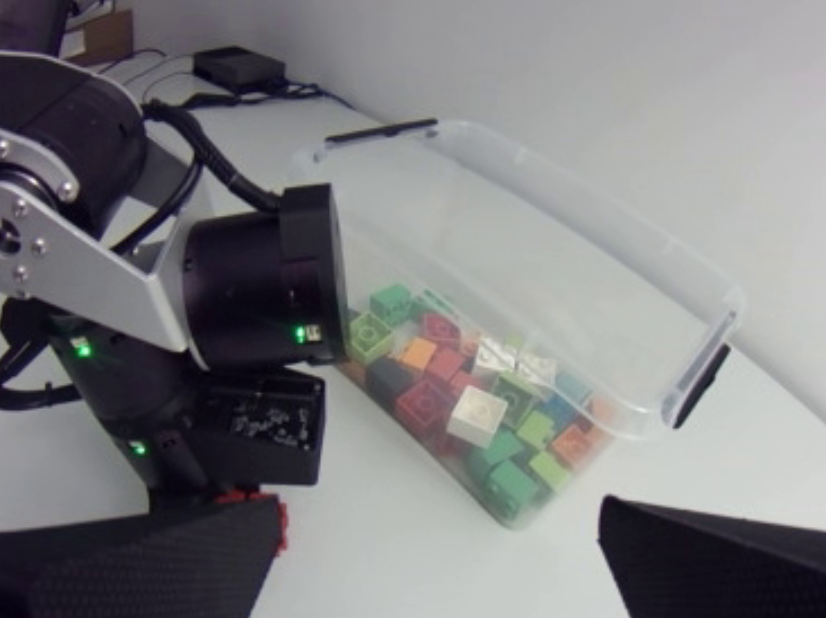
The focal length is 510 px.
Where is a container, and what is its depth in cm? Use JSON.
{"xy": [554, 371], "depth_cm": 22.5}
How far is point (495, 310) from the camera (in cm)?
23.7
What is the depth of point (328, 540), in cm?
32.3
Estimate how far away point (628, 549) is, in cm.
8.9
